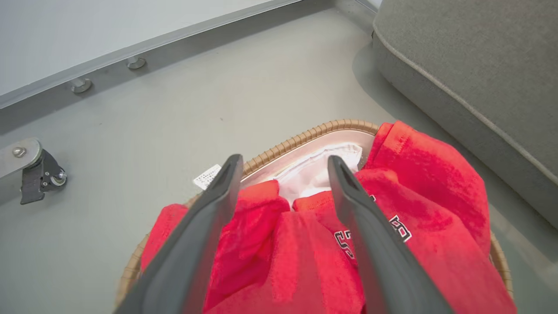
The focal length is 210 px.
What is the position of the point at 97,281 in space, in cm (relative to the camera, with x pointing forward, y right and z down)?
(26.2, -23.8, 17.1)

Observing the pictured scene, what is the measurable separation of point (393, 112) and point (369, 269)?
1.407 ft

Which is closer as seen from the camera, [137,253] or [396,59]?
[137,253]

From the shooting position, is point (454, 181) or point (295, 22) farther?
point (295, 22)

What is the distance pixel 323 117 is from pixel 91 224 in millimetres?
409

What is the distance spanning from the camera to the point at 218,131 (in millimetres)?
376

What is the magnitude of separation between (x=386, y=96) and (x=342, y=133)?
276 mm

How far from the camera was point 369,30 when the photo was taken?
1.810 feet

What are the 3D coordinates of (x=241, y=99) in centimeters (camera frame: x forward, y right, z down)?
(41.2, -7.3, -9.8)

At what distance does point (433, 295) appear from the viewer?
50mm

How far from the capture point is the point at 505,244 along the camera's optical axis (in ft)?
1.054

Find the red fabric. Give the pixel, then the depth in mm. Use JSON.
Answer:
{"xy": [301, 253], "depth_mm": 157}

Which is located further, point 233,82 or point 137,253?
point 233,82

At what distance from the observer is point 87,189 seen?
1.023ft

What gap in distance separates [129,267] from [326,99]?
393 mm

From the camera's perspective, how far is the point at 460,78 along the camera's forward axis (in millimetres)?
294

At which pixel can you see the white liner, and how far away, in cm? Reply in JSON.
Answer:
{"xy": [314, 170], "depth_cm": 26.2}

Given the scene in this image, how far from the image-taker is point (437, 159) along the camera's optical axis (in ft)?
0.630

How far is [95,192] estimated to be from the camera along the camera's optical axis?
0.312m
